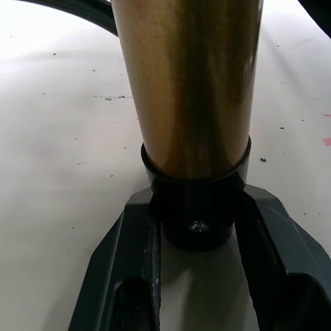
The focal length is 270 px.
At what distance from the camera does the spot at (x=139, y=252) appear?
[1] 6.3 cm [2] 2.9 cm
[1]
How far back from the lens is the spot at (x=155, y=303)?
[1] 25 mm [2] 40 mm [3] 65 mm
[3]
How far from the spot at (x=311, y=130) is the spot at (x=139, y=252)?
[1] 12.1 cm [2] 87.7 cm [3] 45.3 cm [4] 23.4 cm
[1]
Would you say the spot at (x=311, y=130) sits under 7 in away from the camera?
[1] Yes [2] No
[1]
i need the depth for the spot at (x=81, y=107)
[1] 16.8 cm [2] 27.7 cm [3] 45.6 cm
[1]
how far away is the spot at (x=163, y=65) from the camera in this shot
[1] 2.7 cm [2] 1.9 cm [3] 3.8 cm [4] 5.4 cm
[4]
